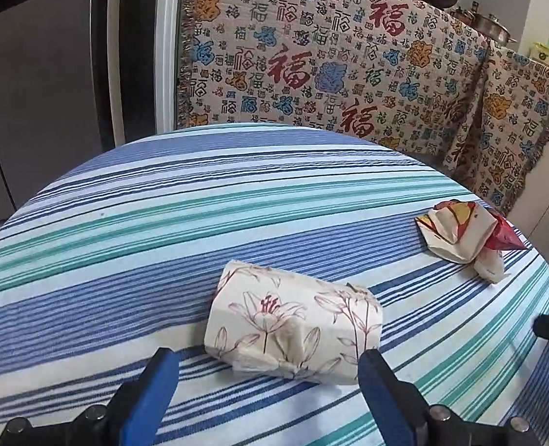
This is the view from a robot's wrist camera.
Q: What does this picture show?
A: It shows dark gripper fingers near a folded, floral-printed cloth on a striped surface, with a fabric patterned with Chinese characters behind it.
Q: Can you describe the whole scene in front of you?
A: A folded piece of white cloth with a pink floral print lies on a surface covered in blue, green and white stripes, with the dark tips of a gripper just in front of it. Further back on the right is a crumpled cloth or packet in cream, red and yellow. Behind the surface hangs a beige fabric covered in Chinese characters and colourful motifs, with some metal pots partly visible at the top right.
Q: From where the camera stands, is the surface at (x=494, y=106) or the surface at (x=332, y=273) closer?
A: the surface at (x=332, y=273)
